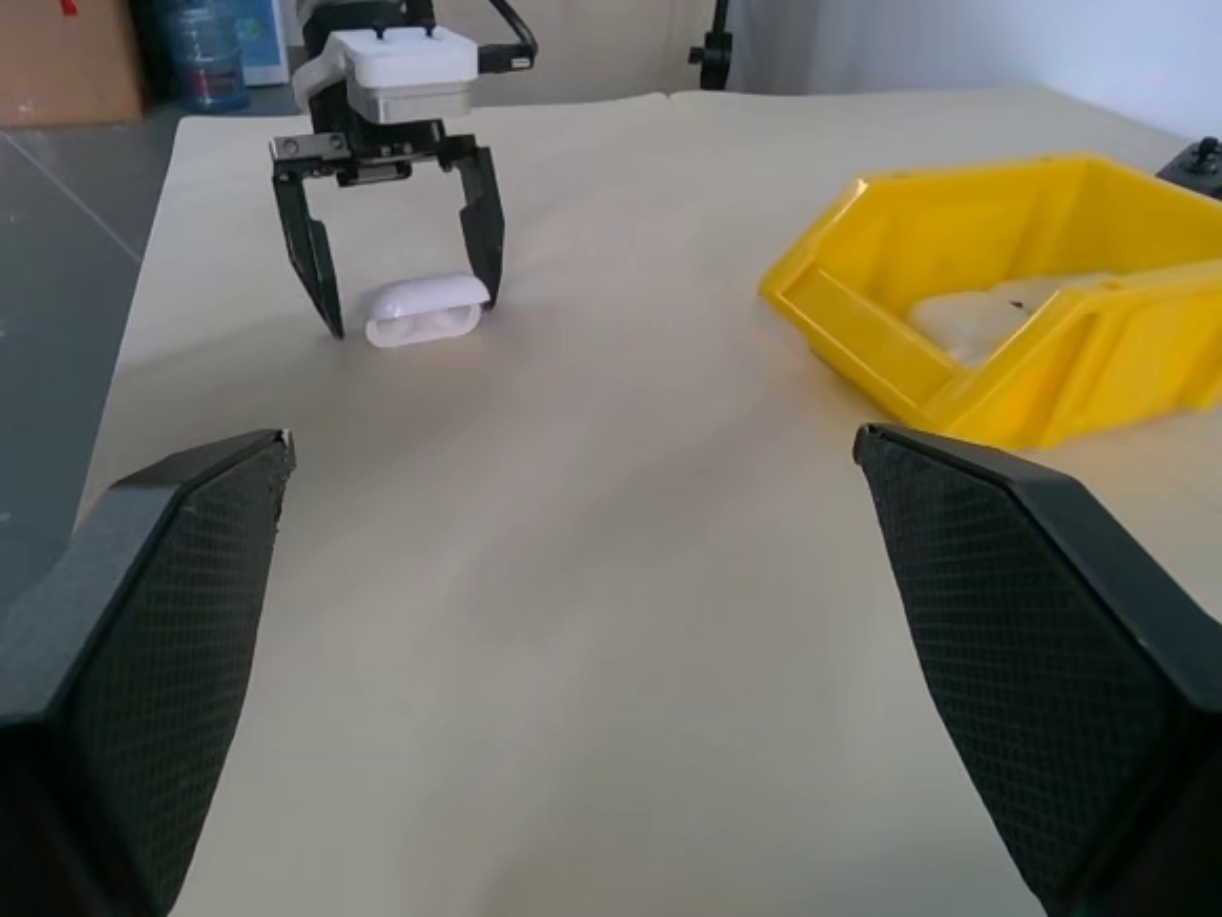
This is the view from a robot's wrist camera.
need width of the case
30 mm, roughly.
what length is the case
59 mm end to end.
